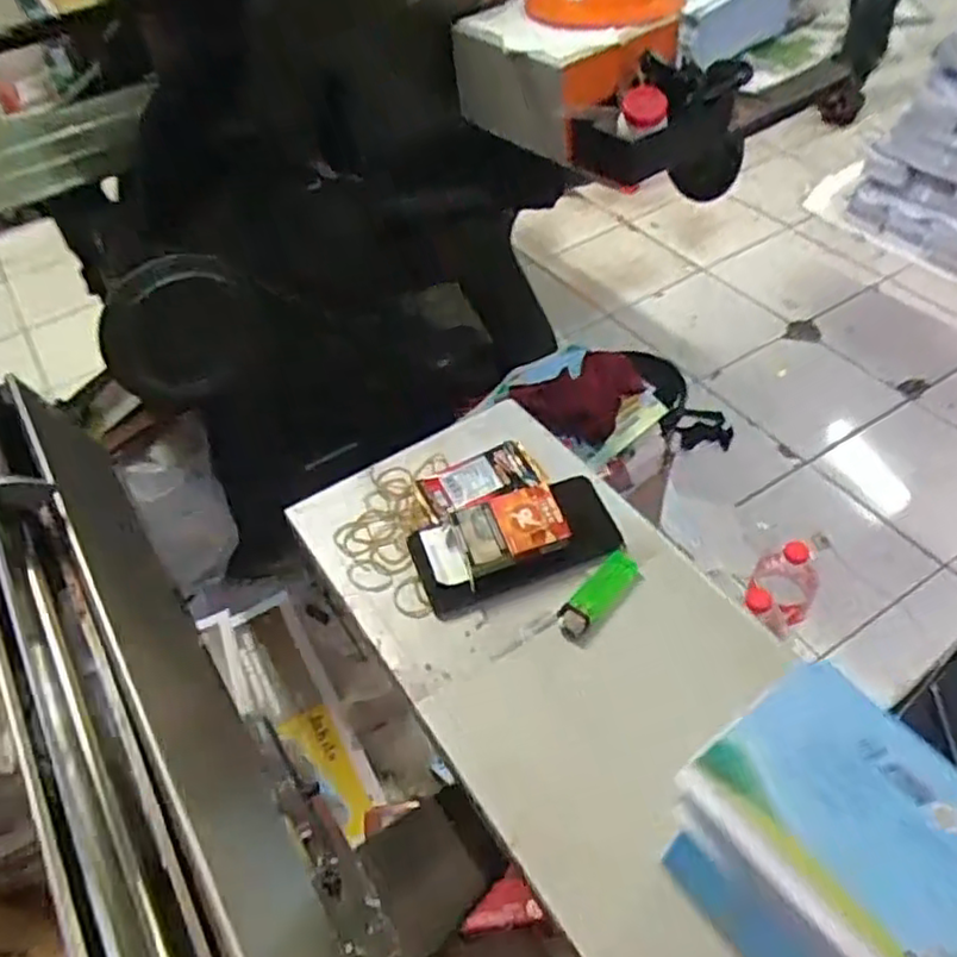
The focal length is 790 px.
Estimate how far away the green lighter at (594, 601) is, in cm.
60.0
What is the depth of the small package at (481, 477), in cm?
67.9
